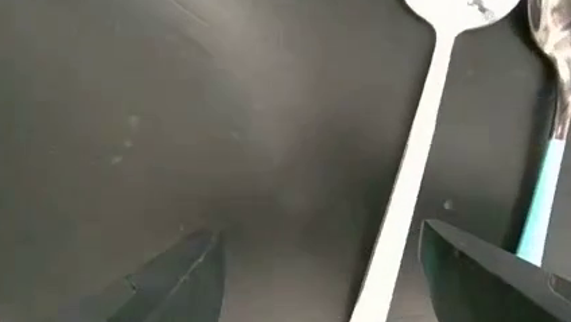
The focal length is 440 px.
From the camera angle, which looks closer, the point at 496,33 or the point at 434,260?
the point at 434,260

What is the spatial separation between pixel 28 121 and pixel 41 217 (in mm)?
33

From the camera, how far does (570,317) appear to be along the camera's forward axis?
6.0 centimetres

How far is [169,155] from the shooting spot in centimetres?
14.7

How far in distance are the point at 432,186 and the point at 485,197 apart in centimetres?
1.6

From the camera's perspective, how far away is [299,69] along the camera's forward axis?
0.465 feet

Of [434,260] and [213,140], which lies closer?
[434,260]

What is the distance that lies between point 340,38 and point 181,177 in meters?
0.069

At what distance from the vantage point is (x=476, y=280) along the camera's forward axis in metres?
0.081

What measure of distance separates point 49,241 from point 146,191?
0.040 metres

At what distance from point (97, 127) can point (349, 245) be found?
0.093m

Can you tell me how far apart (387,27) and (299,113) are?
0.038 metres

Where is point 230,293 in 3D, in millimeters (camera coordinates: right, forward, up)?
(-18, 145, -44)

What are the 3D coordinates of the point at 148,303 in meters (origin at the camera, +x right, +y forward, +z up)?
(-0.020, 0.064, -0.021)

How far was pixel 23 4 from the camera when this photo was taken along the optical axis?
6.01 inches

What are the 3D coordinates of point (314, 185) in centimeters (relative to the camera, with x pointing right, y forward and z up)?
(0.9, 14.2, -0.8)

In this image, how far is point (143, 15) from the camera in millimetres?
148

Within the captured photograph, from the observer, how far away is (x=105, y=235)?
15.0cm

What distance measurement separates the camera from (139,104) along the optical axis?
148 mm

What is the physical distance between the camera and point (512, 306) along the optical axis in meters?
0.070
